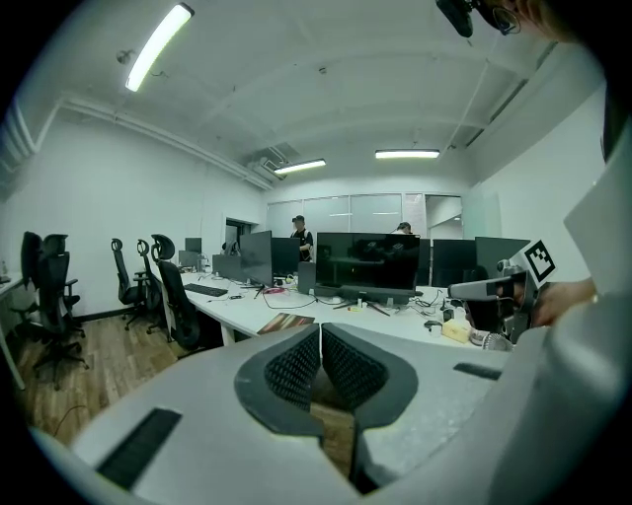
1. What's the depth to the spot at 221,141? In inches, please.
101
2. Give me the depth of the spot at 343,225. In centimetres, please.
346
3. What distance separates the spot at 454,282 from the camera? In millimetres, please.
912
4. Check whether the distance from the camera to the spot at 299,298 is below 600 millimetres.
No
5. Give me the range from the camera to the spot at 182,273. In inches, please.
57
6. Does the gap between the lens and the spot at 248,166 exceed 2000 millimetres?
Yes
